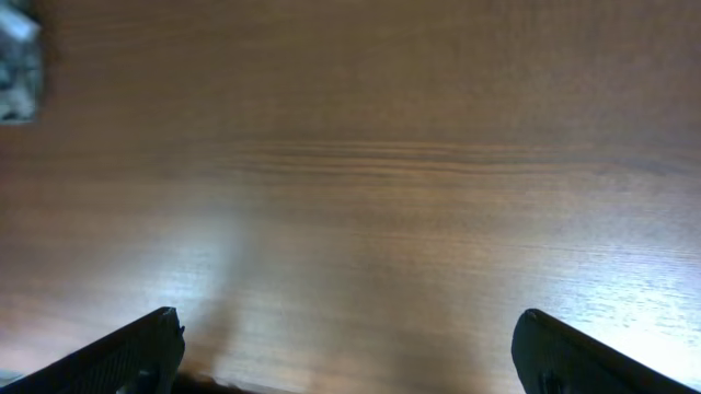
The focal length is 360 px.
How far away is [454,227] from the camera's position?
0.367m

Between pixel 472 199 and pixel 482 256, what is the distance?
6.1cm

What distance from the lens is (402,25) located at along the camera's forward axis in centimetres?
34.2

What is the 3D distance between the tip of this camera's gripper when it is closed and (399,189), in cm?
29.0

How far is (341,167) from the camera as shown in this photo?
0.391 metres

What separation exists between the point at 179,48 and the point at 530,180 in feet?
1.369

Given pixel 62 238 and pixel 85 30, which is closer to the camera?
pixel 85 30

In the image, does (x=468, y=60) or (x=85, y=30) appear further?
(x=85, y=30)

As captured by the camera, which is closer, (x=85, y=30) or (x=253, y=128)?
(x=253, y=128)

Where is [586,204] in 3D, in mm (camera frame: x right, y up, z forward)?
(221, -8, 326)

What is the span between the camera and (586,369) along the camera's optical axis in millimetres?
67

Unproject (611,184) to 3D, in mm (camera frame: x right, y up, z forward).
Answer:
(238, 10, 317)

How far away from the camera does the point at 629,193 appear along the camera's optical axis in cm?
31.4

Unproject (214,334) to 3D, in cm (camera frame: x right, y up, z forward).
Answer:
(-18.8, -19.6, 50.0)

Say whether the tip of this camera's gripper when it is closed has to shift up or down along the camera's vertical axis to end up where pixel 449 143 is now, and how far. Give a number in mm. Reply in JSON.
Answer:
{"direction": "up", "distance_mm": 86}

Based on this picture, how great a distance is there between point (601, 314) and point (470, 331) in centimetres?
12.5

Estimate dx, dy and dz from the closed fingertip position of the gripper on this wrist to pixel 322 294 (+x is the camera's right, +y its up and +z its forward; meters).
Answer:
(-0.030, -0.086, 0.337)

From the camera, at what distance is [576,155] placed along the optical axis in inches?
12.61

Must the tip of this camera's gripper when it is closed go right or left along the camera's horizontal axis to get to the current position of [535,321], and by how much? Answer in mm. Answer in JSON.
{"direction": "right", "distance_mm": 46}

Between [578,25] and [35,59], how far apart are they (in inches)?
25.85

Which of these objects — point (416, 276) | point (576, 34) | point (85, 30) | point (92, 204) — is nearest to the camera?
point (576, 34)

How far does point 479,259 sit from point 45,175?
2.061 ft

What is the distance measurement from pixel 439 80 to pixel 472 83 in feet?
0.101

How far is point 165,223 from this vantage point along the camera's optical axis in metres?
0.484

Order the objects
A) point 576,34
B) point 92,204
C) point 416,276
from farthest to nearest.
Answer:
point 92,204, point 416,276, point 576,34

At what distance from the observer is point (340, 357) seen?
443mm

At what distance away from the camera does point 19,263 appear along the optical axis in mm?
601
